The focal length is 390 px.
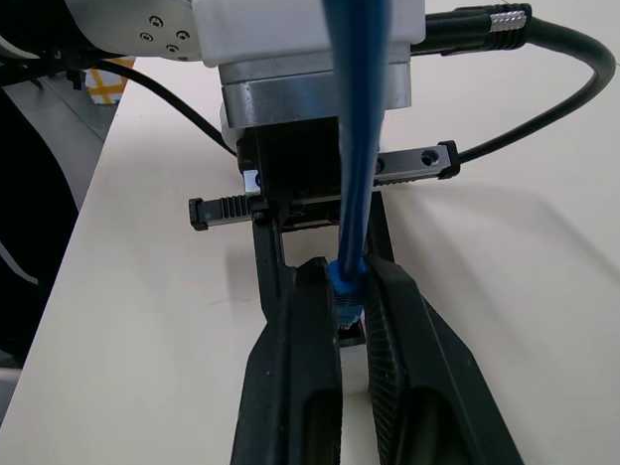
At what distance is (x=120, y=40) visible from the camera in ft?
0.561

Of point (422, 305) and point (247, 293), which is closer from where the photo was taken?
point (422, 305)

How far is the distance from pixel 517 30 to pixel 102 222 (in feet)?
0.743

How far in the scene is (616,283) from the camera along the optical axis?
18.7 cm

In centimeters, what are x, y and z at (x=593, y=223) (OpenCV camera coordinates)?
(15.4, -0.5, 21.2)

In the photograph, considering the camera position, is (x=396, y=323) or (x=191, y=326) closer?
(x=396, y=323)

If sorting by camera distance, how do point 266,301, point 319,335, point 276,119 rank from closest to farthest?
point 319,335, point 276,119, point 266,301

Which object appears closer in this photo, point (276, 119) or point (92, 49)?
point (276, 119)

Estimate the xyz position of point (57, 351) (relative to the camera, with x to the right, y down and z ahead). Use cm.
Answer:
(-11.9, 5.6, 18.0)

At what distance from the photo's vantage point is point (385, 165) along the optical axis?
0.139 m

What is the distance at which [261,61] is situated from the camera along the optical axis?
90mm

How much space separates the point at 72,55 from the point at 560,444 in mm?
269

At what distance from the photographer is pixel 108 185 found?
0.835ft

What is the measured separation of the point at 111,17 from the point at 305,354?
0.548 feet

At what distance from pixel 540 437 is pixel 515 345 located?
0.037 m

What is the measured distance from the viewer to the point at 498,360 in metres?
0.167

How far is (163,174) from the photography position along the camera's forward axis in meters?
0.259

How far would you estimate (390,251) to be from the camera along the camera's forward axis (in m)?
0.139

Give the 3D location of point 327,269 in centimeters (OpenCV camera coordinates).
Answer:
(0.4, 0.8, 8.5)

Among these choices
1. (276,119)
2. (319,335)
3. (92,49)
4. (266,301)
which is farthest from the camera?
(92,49)

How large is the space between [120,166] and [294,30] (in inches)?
8.68

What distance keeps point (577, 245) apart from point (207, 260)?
0.195 metres

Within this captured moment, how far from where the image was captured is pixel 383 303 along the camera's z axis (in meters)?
0.074
